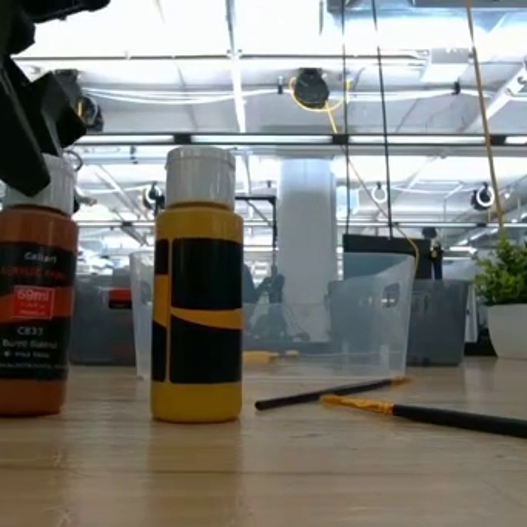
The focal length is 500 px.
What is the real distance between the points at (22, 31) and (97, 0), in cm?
4.1
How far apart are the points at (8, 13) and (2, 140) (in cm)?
9.9
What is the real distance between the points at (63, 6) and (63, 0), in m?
0.003
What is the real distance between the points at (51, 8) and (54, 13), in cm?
0.2
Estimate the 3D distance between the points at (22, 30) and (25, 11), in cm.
0.9
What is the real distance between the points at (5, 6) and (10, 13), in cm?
0.3
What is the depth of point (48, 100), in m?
0.245
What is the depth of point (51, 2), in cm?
24.6
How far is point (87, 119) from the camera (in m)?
0.301
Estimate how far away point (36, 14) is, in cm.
25.0
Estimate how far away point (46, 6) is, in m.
0.248
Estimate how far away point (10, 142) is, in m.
0.193
